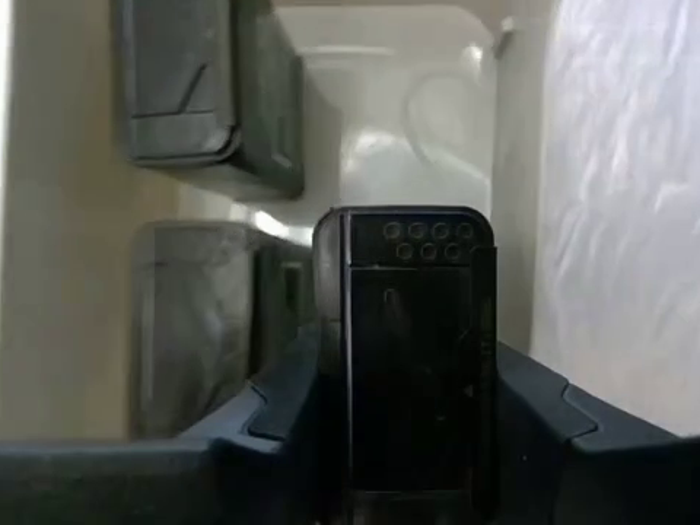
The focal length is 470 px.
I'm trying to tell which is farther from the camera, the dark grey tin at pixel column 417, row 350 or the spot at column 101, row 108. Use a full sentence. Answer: In this photo, of the dark grey tin at pixel column 417, row 350 and the spot at column 101, row 108, the more distant one is the spot at column 101, row 108.
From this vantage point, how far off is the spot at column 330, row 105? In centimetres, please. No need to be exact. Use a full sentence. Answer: From the lens, the spot at column 330, row 105 is about 18cm away.
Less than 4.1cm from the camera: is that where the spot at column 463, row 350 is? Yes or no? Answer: no
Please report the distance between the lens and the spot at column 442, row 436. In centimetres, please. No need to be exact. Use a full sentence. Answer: The z-distance from the camera to the spot at column 442, row 436 is 8cm.
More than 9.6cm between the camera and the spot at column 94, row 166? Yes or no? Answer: yes
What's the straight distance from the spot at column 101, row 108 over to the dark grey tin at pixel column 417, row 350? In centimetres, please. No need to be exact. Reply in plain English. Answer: Straight-line distance, the spot at column 101, row 108 to the dark grey tin at pixel column 417, row 350: 12cm.
